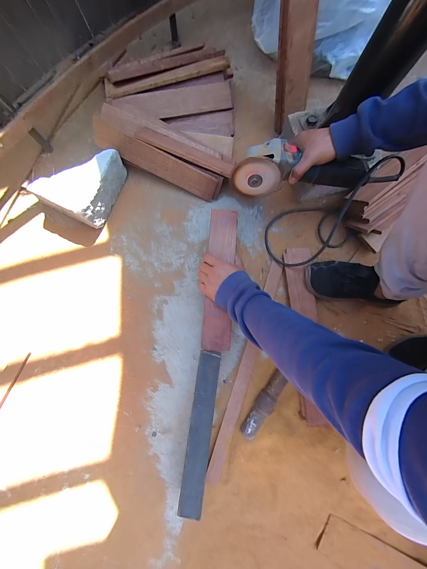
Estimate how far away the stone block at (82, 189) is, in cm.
56.4
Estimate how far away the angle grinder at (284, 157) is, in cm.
43.8
